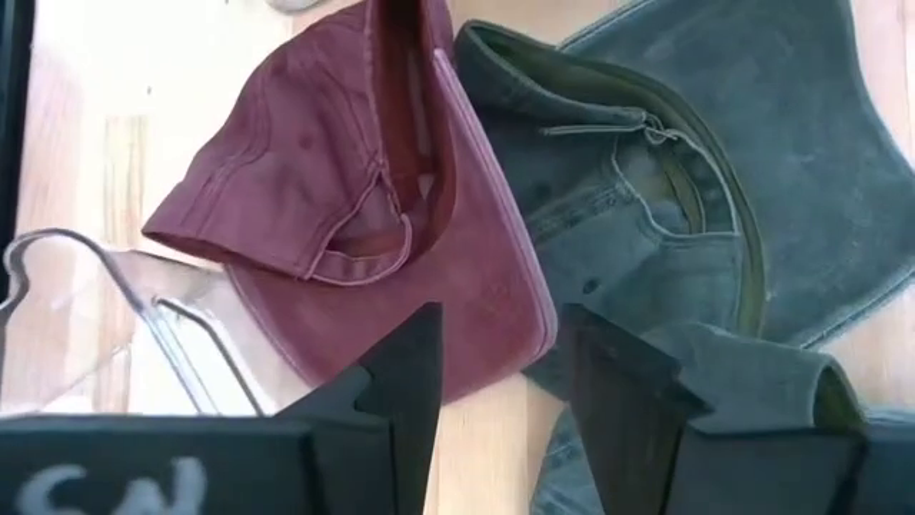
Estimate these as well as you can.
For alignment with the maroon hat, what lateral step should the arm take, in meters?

left 0.073 m

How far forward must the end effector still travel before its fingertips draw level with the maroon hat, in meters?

approximately 0.150 m

